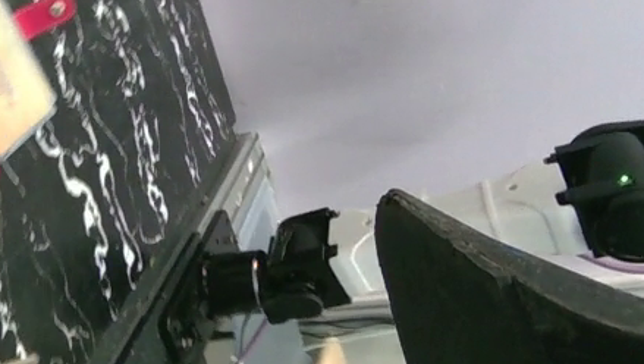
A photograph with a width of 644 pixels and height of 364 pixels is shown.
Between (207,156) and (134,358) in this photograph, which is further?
(207,156)

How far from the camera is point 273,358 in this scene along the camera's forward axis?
0.819 metres

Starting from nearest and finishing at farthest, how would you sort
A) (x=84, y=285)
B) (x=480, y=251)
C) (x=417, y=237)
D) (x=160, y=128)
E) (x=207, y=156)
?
(x=480, y=251) < (x=417, y=237) < (x=84, y=285) < (x=160, y=128) < (x=207, y=156)

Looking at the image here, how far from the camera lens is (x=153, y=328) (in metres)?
0.538

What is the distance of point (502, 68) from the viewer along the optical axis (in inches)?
30.80

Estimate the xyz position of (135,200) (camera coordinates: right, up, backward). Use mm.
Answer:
(-160, -17, -531)

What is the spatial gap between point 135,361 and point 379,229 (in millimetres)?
405

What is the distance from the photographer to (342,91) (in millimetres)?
826

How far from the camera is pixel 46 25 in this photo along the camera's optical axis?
0.403 m

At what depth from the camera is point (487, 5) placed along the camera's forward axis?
0.747 meters

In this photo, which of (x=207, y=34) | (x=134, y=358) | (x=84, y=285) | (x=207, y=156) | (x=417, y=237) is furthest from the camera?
(x=207, y=34)

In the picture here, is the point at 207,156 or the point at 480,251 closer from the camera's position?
the point at 480,251

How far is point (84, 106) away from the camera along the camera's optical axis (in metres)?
0.470

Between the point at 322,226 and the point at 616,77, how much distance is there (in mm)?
397

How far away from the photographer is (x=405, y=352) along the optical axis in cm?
13.8

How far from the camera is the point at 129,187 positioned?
1.725ft

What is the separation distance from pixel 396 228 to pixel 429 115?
70.3cm

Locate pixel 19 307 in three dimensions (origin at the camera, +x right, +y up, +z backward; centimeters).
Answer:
(-18.5, -7.9, -37.1)

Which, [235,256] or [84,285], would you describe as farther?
[235,256]

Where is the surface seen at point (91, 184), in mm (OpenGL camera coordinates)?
(-176, -3, -467)

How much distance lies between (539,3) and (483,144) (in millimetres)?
184

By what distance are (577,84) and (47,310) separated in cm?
63.2

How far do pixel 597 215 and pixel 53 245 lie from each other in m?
0.388
